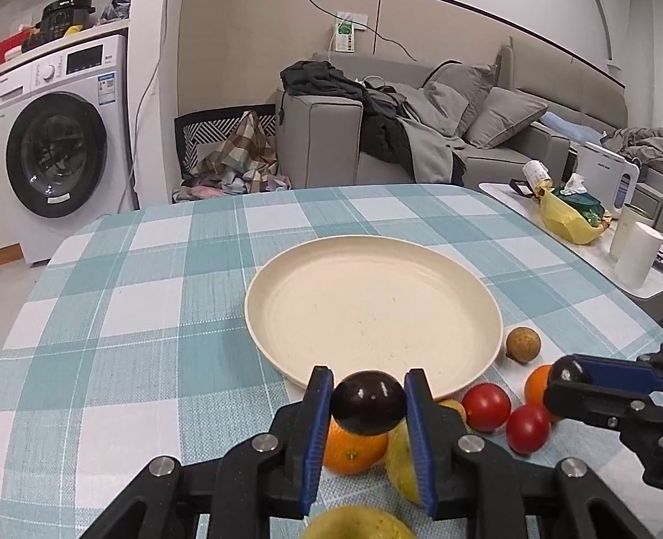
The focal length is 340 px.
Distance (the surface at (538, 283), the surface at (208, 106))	172.5 centimeters
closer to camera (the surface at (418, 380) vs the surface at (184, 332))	The surface at (418, 380)
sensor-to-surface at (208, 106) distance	156.3 centimeters
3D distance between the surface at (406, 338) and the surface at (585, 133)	249.0 centimeters
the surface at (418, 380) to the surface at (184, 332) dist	23.5 centimeters
